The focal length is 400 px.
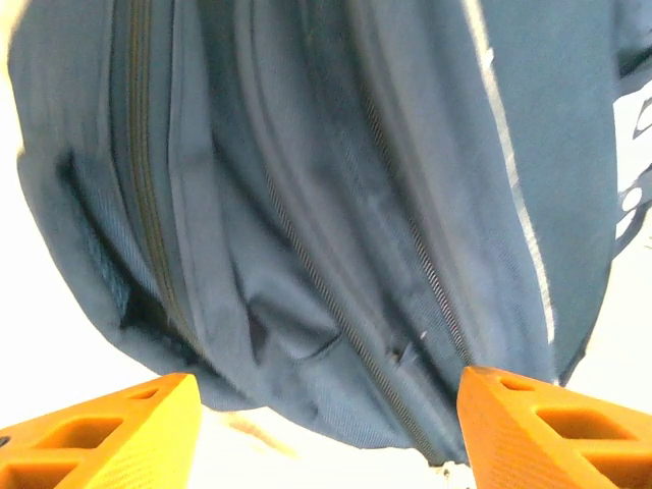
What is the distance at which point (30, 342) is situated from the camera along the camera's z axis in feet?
0.568

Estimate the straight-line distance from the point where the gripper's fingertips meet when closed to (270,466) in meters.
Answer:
0.253

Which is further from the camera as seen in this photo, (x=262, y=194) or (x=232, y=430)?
(x=232, y=430)

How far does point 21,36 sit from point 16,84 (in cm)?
1.5

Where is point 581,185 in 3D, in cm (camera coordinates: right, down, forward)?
(13.7, -3.0, 20.7)

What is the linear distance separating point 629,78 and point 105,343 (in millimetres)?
300

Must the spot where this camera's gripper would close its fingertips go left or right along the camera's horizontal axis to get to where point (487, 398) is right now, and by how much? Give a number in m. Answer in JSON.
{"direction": "right", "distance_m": 0.032}

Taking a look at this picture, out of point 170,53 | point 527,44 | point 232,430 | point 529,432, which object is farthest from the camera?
point 232,430

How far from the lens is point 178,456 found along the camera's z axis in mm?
83

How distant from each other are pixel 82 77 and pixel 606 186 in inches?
9.65

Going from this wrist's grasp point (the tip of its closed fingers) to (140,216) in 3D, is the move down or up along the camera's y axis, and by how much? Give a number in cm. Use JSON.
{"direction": "up", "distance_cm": 4.3}

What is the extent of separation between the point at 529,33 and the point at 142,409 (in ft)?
0.637

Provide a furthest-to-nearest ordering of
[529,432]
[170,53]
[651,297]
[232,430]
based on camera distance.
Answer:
[651,297] > [232,430] > [170,53] > [529,432]

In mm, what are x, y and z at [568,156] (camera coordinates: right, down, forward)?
(125, -43, 199)

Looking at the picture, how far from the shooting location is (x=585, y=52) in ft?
0.594

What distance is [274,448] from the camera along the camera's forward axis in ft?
0.978

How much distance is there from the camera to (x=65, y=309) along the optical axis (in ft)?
0.581

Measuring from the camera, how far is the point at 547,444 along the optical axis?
0.194 ft

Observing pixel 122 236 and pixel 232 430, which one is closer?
pixel 122 236

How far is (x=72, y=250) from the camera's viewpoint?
139 millimetres

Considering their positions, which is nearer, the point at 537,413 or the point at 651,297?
the point at 537,413

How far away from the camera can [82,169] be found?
13.1cm

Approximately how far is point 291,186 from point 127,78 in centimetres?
5.9

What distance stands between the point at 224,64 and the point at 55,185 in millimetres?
71

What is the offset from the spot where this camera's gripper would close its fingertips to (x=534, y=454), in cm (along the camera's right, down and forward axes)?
(3.2, -0.1, -3.3)

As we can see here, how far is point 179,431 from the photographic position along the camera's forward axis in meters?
0.083

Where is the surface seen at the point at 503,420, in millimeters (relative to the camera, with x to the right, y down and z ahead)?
(33, 32, 70)
